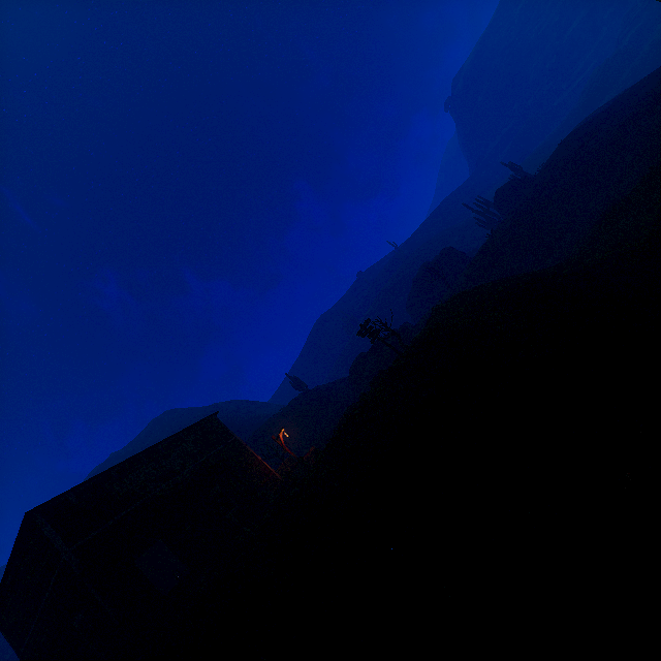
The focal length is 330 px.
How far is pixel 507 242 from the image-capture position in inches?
1313

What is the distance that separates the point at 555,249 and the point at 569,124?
6761 cm

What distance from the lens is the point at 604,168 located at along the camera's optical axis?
97.9ft

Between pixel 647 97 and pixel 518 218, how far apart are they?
1383 cm

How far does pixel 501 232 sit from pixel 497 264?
4.53 metres

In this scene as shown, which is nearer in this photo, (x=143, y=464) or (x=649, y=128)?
(x=143, y=464)

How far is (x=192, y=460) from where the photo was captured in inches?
719

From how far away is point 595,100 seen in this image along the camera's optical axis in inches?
2569

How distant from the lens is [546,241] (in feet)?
98.5

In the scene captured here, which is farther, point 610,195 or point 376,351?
point 376,351

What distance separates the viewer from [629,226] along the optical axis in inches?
648

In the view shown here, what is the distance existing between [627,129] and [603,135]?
2.27 metres

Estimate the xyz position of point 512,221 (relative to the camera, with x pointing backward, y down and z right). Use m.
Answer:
(-35.19, -11.60, 19.41)

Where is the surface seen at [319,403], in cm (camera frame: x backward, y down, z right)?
(-4050, 892, -133)

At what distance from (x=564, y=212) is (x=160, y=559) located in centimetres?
4265

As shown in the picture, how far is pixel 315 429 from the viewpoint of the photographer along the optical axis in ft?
120

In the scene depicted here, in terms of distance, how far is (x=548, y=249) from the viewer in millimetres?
29344

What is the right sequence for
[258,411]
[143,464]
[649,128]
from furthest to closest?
[258,411] > [649,128] > [143,464]

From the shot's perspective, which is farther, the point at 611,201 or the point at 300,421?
the point at 300,421

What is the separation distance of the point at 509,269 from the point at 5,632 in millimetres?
40883

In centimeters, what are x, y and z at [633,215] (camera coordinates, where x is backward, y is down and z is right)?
(-1719, -599, 1576)

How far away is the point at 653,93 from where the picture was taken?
97.8 feet

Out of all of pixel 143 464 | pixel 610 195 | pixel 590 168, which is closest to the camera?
pixel 143 464
